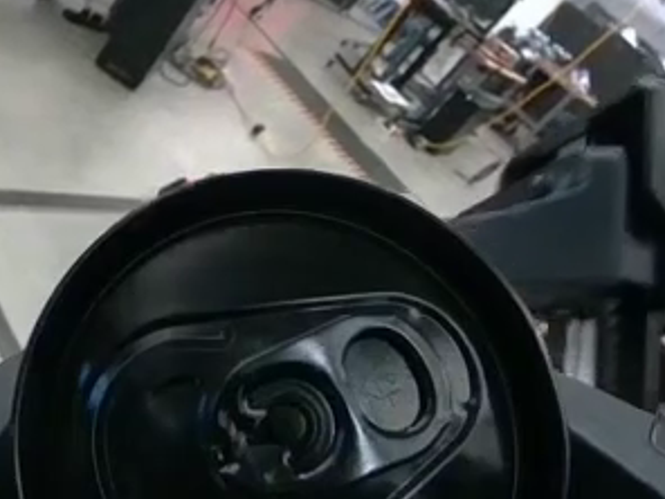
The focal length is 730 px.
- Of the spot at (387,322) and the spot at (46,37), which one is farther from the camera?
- the spot at (46,37)
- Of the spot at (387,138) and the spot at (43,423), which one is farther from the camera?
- the spot at (387,138)
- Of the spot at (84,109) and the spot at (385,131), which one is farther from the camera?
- the spot at (385,131)
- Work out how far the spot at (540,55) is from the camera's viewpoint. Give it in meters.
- 5.18 m
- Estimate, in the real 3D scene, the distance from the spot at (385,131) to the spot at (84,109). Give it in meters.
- 3.03 m
